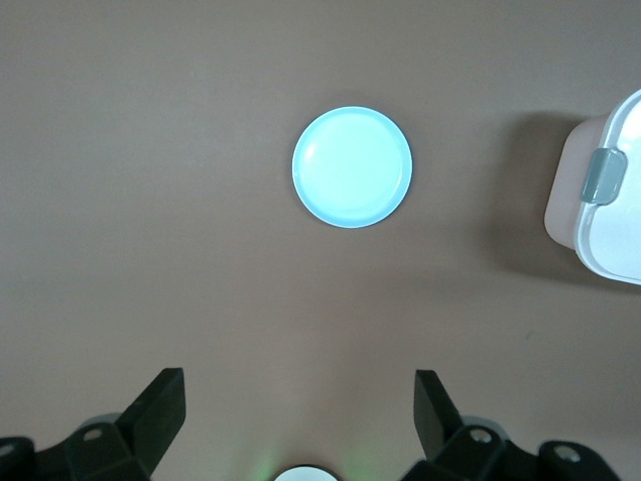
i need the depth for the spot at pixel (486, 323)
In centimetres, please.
65.6 cm
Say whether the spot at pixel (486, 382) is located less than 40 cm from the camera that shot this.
no
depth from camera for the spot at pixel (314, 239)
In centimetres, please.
64.7 cm
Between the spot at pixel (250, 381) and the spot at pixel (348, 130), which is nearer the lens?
the spot at pixel (348, 130)
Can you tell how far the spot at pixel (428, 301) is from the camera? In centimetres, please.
65.5 cm
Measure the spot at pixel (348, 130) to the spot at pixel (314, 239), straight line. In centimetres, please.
18.1 cm
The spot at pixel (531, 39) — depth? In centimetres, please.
57.8 cm
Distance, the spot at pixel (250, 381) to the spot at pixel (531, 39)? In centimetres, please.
71.7 cm
